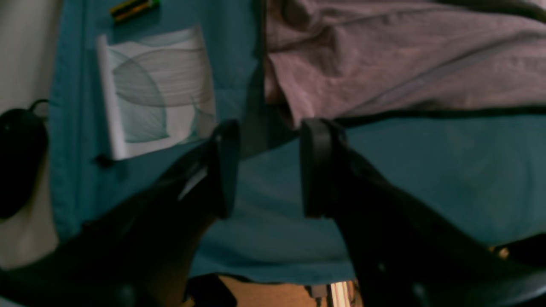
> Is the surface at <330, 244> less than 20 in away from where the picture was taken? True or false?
True.
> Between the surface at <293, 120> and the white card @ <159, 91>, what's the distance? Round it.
Approx. 6 in.
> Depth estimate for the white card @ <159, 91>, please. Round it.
Approx. 9 in.
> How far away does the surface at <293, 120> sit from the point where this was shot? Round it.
Approx. 9 in.
